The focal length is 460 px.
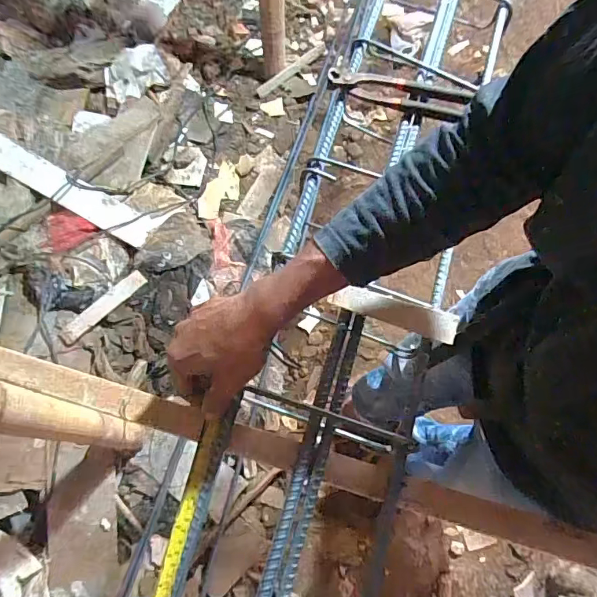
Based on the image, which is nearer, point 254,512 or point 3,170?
point 254,512

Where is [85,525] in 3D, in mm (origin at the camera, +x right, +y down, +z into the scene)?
(-548, 585, 1181)

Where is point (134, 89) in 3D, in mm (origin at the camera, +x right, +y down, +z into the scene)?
(-573, -730, 1599)

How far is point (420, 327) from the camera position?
1.662 feet

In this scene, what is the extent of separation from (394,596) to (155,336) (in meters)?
0.924

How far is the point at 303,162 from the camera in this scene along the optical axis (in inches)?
58.67

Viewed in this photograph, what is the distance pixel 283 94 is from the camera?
1590 millimetres

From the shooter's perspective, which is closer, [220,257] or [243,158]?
[220,257]

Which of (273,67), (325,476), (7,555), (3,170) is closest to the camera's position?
(325,476)

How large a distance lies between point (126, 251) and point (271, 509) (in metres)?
0.830

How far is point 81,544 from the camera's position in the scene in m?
1.167

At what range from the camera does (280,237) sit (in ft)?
4.796

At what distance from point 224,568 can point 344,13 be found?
185.5 centimetres

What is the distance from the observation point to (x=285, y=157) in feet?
4.977

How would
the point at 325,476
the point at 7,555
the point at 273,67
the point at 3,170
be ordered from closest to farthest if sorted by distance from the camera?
the point at 325,476 < the point at 7,555 < the point at 3,170 < the point at 273,67

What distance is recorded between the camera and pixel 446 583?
1180 mm

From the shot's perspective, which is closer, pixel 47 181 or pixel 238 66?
pixel 47 181

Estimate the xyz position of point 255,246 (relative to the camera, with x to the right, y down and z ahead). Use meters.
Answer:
(-0.134, -0.161, 1.422)

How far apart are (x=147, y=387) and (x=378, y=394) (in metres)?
0.622

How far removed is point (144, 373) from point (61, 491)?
13.83 inches

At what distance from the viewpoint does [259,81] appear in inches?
62.59

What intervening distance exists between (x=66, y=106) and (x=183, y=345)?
1.531 m

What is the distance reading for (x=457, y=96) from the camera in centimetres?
61.6
